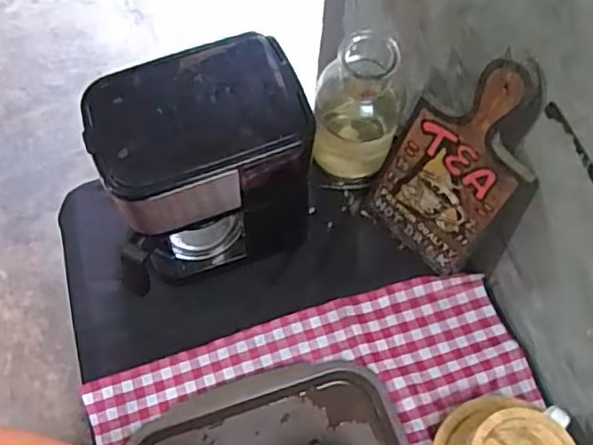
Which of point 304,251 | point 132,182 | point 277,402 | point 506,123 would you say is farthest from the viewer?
point 304,251

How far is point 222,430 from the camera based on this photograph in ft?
2.284

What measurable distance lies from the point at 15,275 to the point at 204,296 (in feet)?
3.083

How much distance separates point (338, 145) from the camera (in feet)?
2.660

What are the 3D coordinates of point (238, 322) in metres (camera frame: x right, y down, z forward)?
(-0.069, 0.119, 0.748)

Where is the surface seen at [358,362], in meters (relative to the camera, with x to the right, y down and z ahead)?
(0.071, 0.161, 0.731)

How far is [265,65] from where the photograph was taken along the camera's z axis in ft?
1.924

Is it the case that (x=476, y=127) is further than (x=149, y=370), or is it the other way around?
(x=149, y=370)

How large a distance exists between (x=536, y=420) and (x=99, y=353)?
1.564 ft

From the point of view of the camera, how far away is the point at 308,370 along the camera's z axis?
721 millimetres

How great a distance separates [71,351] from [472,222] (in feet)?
3.527

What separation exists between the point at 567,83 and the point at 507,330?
1.068ft

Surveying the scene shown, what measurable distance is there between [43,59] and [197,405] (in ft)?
4.647

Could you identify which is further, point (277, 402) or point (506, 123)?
point (277, 402)

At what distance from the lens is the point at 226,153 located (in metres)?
0.550

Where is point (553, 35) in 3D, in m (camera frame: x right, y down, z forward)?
(0.218, -0.158, 0.544)

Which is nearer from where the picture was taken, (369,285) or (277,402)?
(277,402)

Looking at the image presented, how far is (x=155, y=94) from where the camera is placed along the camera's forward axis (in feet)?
1.862

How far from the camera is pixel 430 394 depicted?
28.03 inches

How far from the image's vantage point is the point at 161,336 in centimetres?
74.2

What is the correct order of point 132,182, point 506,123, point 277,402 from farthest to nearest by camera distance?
1. point 277,402
2. point 506,123
3. point 132,182

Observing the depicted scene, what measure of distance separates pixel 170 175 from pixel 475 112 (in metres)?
0.304

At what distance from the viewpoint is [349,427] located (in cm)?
70.5
